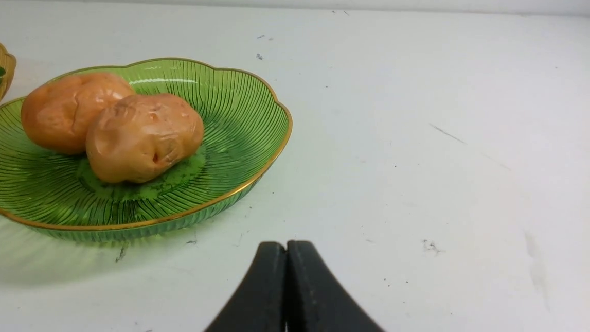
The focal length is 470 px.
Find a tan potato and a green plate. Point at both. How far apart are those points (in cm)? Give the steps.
Tan potato: pixel (65, 103), depth ≈ 35.8 cm
Green plate: pixel (35, 184), depth ≈ 35.6 cm
Difference in the image plane ≈ 6.5 cm
Depth difference = 35.8 - 35.6 = 0.2 cm
Total distance = √(difference in the image plane² + depth difference²) = √(6.5² + 0.2²) = 6.5 cm
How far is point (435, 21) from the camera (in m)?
0.676
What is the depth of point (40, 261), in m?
0.306
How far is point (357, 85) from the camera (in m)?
0.515
